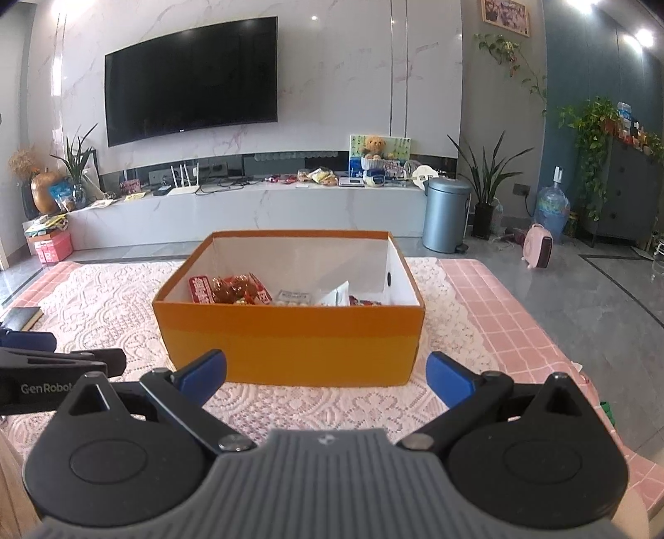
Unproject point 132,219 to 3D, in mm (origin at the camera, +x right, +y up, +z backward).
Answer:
(-1255, 387, -1690)

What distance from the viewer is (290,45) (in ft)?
4.786

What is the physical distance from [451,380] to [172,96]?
2.055 meters

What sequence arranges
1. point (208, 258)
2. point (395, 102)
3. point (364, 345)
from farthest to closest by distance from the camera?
point (395, 102)
point (208, 258)
point (364, 345)

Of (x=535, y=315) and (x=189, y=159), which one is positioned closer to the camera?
(x=535, y=315)

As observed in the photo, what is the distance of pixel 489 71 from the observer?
5.073 feet

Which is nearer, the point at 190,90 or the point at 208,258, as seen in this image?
the point at 208,258

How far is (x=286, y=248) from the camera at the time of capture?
0.490 metres

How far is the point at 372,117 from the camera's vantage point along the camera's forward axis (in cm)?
172.7

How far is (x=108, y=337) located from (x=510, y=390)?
1.739 feet

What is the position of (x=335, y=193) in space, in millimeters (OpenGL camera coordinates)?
(44, 483, -1709)

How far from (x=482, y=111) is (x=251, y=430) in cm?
222.0

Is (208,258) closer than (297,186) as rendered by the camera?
Yes

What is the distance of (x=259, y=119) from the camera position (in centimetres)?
161.8

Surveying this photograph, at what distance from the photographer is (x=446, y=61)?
1526 millimetres

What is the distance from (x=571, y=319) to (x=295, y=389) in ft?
4.460

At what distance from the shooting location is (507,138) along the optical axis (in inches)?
70.17

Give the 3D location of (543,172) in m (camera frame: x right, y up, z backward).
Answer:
(1.660, 0.827, -1.876)

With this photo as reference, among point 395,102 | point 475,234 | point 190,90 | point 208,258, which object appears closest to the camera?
point 208,258

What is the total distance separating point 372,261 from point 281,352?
0.784 ft

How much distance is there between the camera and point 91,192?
171.5 cm

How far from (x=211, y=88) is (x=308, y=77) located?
1.929 feet

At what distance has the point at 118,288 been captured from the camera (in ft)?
1.770
